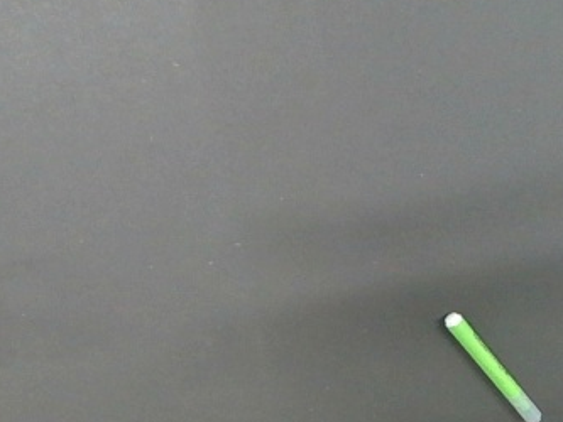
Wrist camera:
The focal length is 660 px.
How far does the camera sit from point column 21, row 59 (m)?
0.503

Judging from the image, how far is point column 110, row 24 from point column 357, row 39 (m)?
0.190

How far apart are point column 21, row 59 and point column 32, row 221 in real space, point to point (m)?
0.129

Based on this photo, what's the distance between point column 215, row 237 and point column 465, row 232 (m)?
0.210

